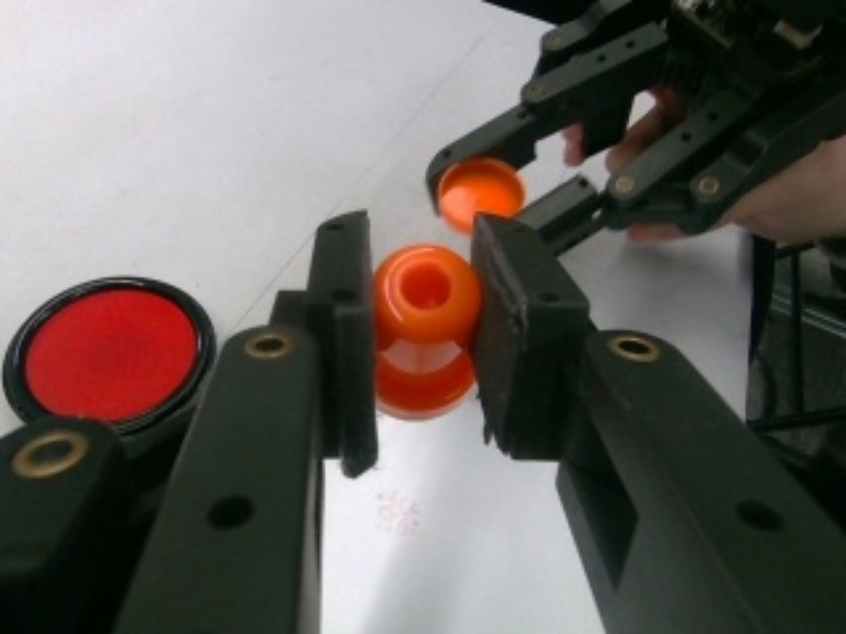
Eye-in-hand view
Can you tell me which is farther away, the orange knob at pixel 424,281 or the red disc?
The red disc
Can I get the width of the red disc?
Approx. 2.2 inches
